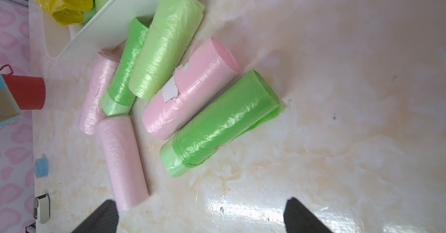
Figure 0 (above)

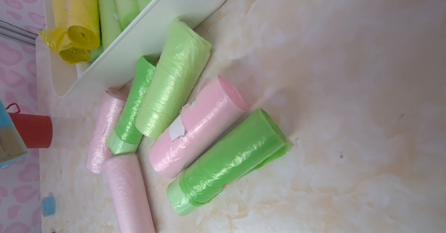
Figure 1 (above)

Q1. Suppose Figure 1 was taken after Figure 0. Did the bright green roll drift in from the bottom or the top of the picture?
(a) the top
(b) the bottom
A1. (a) the top

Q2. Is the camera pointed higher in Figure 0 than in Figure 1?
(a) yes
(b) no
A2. (b) no

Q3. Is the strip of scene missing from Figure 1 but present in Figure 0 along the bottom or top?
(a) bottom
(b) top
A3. (a) bottom

